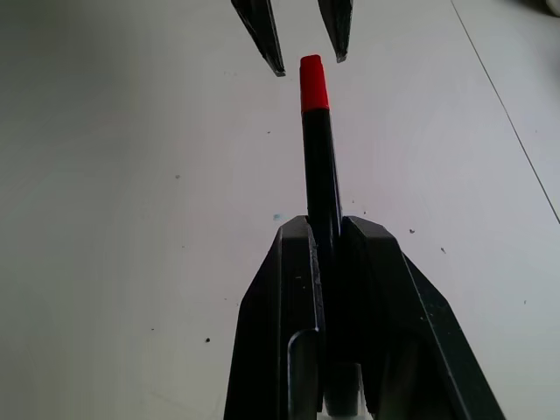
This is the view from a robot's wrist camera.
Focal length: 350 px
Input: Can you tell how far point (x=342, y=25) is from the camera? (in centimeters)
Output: It's roughly 11.0 centimeters from the lens.
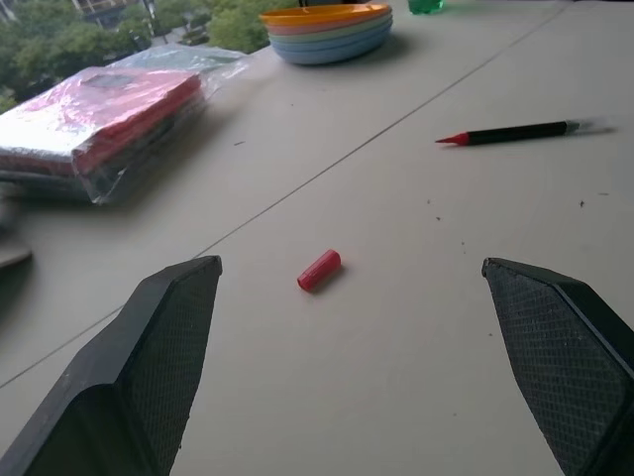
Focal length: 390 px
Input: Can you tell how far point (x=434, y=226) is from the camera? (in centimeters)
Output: It's roughly 25.3 centimeters from the lens.
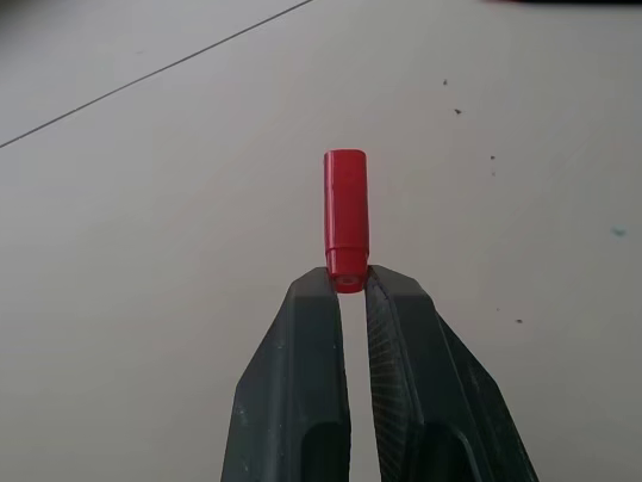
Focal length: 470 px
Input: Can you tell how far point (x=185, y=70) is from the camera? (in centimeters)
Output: It's roughly 20.8 centimeters from the lens.
